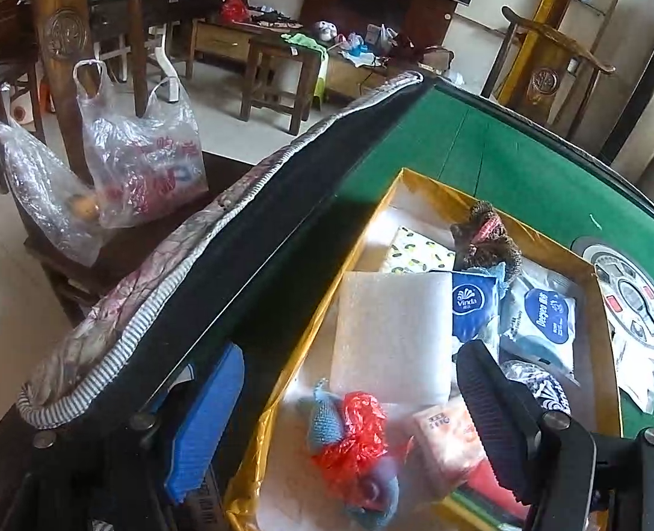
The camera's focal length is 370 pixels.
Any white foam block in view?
Yes
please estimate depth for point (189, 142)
Roughly 66.1 centimetres
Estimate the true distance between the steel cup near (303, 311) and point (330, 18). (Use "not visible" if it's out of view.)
not visible
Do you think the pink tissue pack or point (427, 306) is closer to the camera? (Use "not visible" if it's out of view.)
The pink tissue pack
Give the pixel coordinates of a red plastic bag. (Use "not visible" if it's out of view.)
(357, 432)
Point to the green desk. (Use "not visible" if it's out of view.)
(536, 167)
